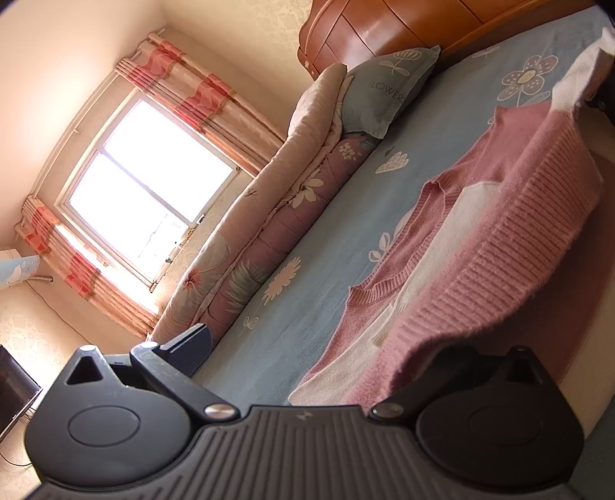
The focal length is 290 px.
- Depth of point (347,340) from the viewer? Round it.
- 33 centimeters
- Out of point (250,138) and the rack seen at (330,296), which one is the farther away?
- not in frame
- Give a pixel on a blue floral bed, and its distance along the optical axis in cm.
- (308,307), 49 centimeters
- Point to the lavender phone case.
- not found
